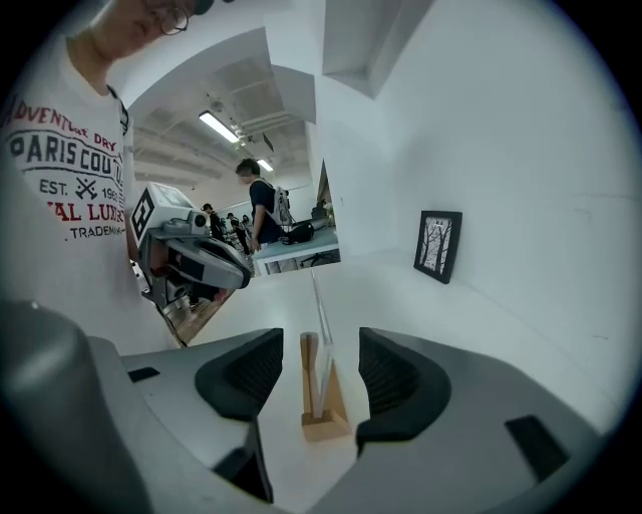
From the lens, the surface at 387,248 is about 21.2 in away.
From the lens, the surface at 302,195 is about 176.4 in away.
From the lens, the surface at 375,142 is about 16.9 in away.
From the lens, the surface at 321,176 is about 74.7 in away.
